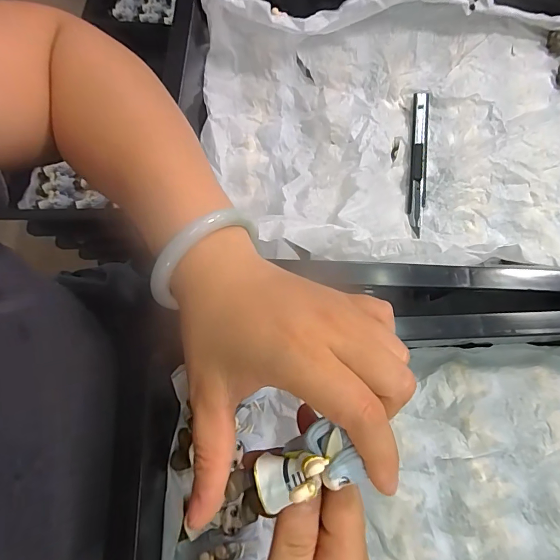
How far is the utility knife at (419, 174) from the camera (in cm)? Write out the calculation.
Edge pixels: (420, 92), (415, 236)
Real span parallel to the image plane ≈ 13.1 cm
Apparent span = √((420 - 415)² + (236 - 92)²) = 144 px
Focal length ≈ 380 px
Distance from the camera = focal length · real span / apparent span = 380 · 13.1 / 144 = 34.6 cm
